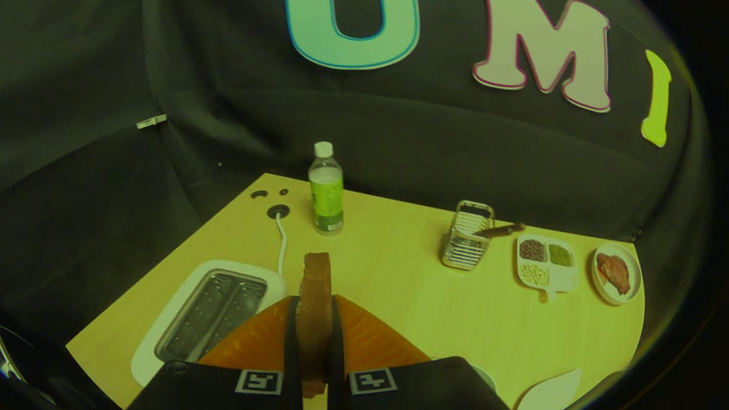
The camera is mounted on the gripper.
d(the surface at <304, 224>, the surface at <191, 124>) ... 55 centimetres
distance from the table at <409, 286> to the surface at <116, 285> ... 85 centimetres
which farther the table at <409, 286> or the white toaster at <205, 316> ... The table
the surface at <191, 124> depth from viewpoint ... 71 centimetres
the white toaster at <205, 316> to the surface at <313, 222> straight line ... 39 centimetres
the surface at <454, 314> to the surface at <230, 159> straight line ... 82 centimetres
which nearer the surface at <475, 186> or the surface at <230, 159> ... The surface at <475, 186>
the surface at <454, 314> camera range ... 42 centimetres
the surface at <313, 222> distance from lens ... 61 centimetres
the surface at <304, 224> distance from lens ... 60 centimetres
